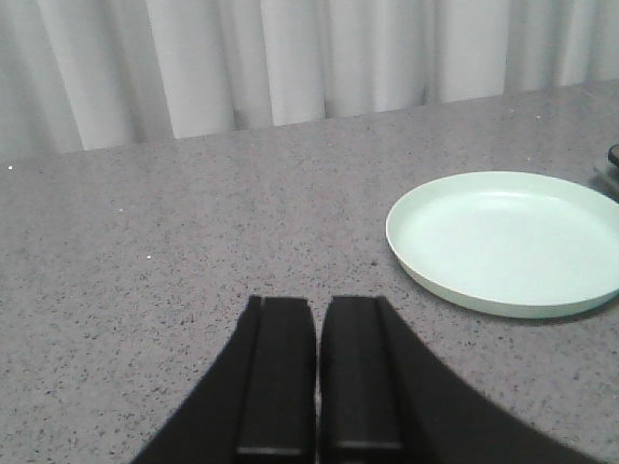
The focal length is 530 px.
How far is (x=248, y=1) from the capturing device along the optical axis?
0.65 meters

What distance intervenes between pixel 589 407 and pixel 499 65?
526 mm

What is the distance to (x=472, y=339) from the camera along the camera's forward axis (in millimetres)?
336

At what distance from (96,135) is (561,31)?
24.76 inches

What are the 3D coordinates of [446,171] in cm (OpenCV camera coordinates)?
(14.3, -6.3, 54.5)

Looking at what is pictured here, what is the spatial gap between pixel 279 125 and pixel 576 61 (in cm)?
41.4

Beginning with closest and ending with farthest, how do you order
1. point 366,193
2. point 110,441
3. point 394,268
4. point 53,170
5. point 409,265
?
point 110,441 → point 409,265 → point 394,268 → point 366,193 → point 53,170

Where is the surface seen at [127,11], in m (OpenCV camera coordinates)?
(-0.225, -0.274, 0.654)

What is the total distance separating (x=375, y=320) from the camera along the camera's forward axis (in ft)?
0.35

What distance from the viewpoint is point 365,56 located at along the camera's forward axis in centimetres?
68.5

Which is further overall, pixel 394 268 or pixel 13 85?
pixel 13 85

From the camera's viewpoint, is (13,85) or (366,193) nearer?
(366,193)

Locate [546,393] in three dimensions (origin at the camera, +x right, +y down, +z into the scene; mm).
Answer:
(131, 89, 296)

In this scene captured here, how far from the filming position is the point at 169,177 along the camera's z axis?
60.0 centimetres

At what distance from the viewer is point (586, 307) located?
0.34 m

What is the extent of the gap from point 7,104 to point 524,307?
26.25 inches

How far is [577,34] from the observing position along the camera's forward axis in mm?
689

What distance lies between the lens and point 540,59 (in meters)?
0.72

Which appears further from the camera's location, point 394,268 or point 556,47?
point 556,47

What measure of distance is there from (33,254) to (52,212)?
8.2cm

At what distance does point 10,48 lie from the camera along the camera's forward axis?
658 mm

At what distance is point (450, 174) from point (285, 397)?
0.48 meters

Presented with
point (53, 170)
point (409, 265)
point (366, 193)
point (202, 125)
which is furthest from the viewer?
point (202, 125)
